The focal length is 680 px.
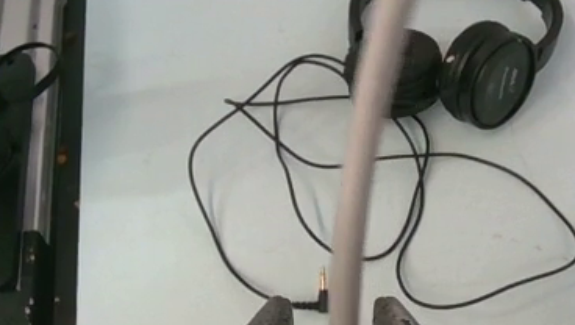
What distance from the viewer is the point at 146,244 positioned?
0.438 meters

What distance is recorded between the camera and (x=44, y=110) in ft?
1.678

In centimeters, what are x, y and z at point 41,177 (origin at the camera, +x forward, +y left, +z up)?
(47.6, 16.8, -1.1)

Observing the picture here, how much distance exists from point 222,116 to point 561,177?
24.2 cm

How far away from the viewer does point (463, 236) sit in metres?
0.425

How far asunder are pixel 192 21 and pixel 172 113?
96 mm

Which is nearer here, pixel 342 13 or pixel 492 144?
pixel 492 144

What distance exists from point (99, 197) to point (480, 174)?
0.258 metres

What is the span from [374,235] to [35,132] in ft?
0.835

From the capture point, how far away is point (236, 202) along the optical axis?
45.2cm

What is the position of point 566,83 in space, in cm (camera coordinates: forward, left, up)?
(49.6, -20.8, 5.9)

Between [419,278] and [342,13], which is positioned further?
[342,13]

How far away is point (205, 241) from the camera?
0.436 meters

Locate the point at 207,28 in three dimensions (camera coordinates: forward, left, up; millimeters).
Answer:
(551, 62, 104)

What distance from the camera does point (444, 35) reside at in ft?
1.747

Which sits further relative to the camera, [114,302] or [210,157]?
[210,157]

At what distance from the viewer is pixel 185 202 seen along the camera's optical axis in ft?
1.494

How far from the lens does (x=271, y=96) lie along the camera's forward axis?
0.505 metres

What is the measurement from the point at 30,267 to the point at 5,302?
0.026m

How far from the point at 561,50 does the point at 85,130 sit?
0.362 m

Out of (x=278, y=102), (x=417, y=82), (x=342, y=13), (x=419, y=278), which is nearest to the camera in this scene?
(x=419, y=278)

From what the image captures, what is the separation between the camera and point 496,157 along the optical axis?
1.511ft

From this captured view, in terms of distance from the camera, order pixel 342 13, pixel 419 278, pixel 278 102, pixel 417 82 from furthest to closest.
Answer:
1. pixel 342 13
2. pixel 278 102
3. pixel 417 82
4. pixel 419 278
